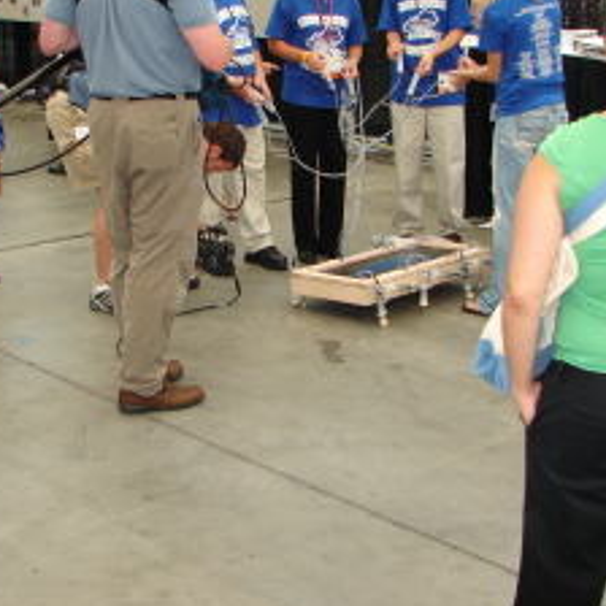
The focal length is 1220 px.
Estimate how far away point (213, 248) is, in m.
6.070
